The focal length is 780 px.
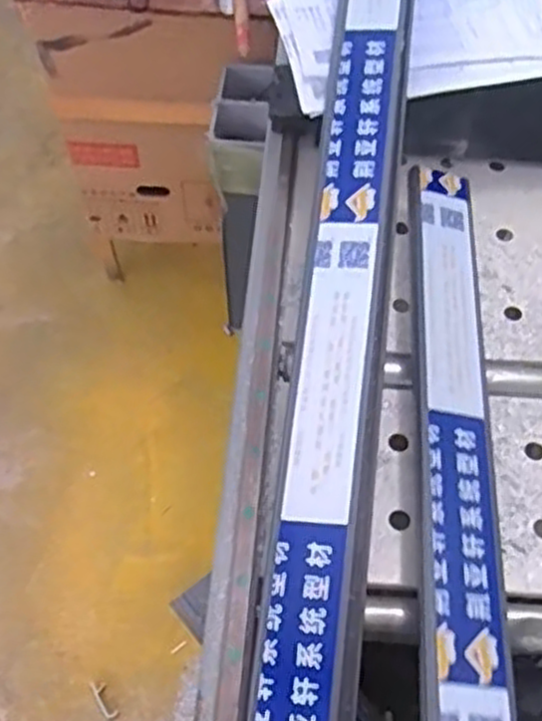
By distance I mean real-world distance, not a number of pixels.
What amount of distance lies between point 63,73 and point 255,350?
89.3cm

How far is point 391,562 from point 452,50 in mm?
560

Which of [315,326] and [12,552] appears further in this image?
[12,552]

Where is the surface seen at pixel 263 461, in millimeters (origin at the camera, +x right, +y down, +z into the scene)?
(-7, 93, 713)

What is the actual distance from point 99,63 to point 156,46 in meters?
0.118

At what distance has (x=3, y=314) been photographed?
1.831 metres

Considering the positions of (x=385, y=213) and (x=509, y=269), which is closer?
(x=385, y=213)

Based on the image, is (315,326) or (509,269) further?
(509,269)

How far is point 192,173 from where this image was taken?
1605 mm

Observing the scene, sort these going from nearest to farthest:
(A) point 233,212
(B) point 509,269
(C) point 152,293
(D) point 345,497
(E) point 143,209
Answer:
(D) point 345,497
(B) point 509,269
(A) point 233,212
(E) point 143,209
(C) point 152,293

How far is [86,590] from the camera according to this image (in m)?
1.441

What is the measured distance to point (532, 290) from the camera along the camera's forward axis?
839mm

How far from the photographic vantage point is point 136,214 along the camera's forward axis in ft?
5.550

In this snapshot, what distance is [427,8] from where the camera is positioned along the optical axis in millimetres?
890

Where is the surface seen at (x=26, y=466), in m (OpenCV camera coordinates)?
(-0.492, 0.216, 1.606)

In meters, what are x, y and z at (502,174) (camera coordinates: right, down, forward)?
(0.283, -0.226, 0.953)

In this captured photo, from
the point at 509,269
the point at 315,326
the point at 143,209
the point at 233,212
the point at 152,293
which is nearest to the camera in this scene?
the point at 315,326

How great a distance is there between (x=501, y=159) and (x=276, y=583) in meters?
0.611

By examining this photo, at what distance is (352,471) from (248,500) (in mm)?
105

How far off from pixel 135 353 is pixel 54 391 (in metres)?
0.194

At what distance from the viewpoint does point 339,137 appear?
77.4 cm

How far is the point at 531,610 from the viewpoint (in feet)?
2.081

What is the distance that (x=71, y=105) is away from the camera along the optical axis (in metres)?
1.497
